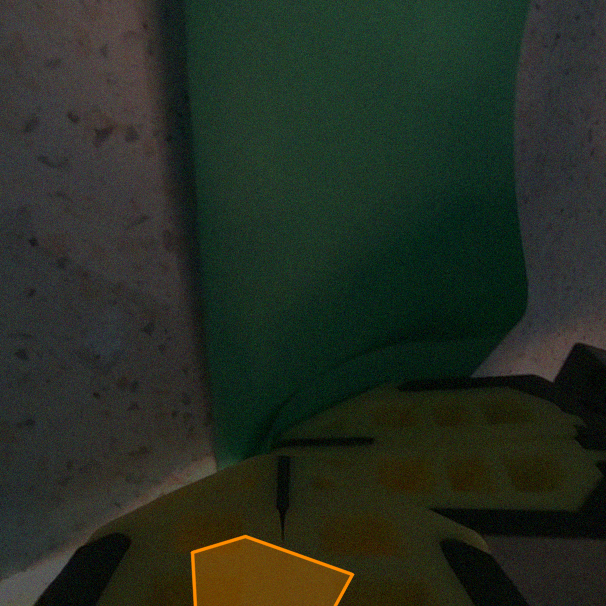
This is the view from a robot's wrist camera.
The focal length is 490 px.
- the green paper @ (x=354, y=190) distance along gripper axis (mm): 32
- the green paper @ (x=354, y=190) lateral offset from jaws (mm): 14 to the right
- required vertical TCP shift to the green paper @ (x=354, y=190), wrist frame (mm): 48 up
